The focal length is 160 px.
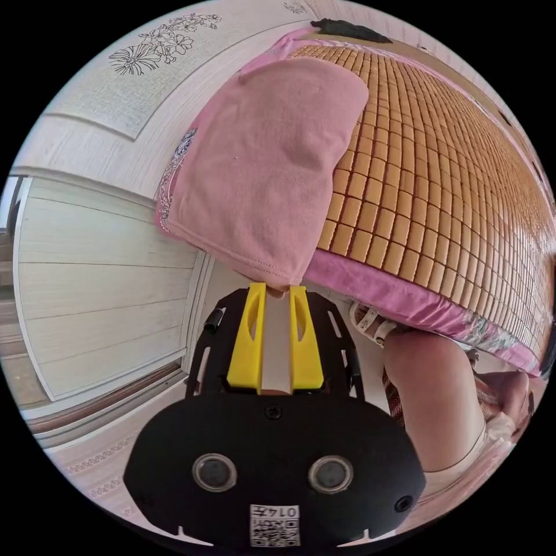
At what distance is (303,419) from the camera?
0.140 ft
